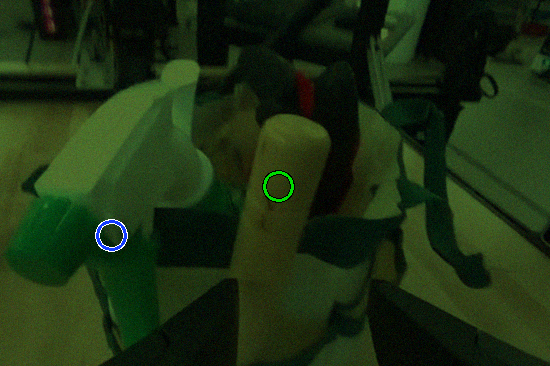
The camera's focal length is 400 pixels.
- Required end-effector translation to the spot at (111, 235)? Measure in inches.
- 2 in left, then 1 in up, then 0 in back
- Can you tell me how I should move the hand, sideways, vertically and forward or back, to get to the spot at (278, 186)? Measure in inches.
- 0 in left, then 1 in up, then 0 in forward
